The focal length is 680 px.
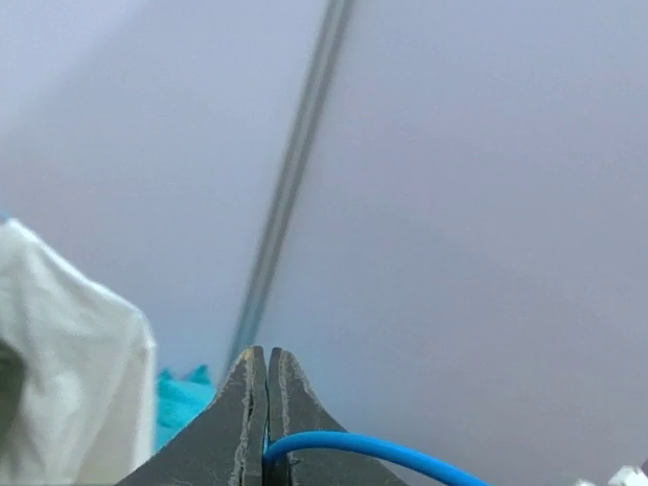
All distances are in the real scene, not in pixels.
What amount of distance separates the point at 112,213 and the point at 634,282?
634 mm

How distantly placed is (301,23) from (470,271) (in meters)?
0.418

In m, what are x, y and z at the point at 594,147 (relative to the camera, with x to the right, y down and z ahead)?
(0.305, -0.107, 0.802)

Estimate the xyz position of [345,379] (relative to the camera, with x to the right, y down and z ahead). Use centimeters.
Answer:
(3.2, 21.5, 105.9)

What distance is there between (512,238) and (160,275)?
1.606 feet

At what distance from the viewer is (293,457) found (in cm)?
8.4

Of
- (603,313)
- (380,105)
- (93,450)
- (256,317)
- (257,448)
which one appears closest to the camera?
(257,448)

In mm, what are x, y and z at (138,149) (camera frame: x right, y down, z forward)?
(-237, -118, 855)

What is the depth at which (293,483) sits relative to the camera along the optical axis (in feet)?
0.251

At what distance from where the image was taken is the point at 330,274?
1059 mm

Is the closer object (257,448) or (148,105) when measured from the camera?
(257,448)

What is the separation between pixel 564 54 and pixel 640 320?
0.315 meters

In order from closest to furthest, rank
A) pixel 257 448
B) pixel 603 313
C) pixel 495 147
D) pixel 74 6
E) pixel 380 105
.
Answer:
pixel 257 448, pixel 74 6, pixel 603 313, pixel 495 147, pixel 380 105

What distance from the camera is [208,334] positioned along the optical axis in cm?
112.3

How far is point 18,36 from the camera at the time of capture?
2.234ft

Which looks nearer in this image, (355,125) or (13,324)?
(13,324)

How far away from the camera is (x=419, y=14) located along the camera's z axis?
92.3 centimetres

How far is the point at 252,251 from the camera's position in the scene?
3.641 ft

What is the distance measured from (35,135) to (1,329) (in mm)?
282

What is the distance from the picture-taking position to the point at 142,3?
0.772 m

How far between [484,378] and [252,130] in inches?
18.70

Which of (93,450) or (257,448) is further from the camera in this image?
(93,450)

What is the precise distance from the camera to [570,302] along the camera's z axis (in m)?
0.833
